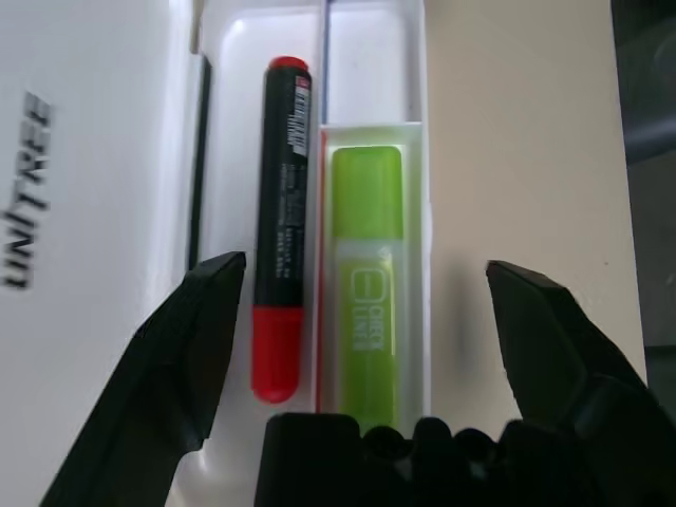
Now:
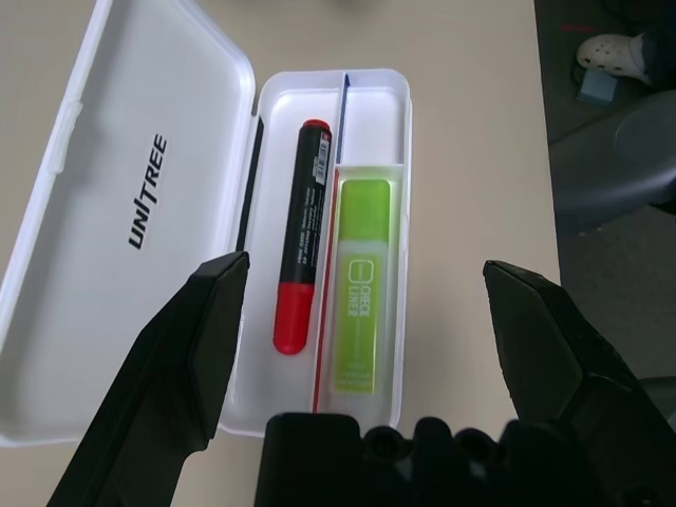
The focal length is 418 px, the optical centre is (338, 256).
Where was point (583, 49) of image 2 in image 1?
out of view
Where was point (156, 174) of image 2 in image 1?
[40, 163]
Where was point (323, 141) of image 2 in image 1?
[300, 89]
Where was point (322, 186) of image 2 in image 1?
[304, 159]
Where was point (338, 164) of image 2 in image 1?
[325, 124]
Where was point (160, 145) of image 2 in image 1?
[37, 113]
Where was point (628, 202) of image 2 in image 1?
[665, 142]
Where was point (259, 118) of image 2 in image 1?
[203, 58]
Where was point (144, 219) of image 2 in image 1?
[26, 240]
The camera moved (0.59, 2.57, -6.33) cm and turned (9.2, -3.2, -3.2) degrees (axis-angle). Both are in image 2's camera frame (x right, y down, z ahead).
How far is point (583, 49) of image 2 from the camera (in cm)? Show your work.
In image 1: out of view, so can't triangulate
Depth ≈ 104.3 cm
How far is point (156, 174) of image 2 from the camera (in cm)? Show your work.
In image 1: (40, 163)
Lens distortion: small
Without the rotation = (40, 163) rotated by (-9.2, 3.2, 3.2) degrees = (84, 219)
Disparity in x = 84 - 156 = -72 px
Pixels from centre = 84 - 338 = -254 px
Depth = (focal length × move right - pixels from centre × move ahead) / disparity = (418 × 0.59 - (-254) × (-6.33)) / (-72) = (246.62 - 1607.82) / (-72) = -1361.2 / (-72) = 18.9 cm
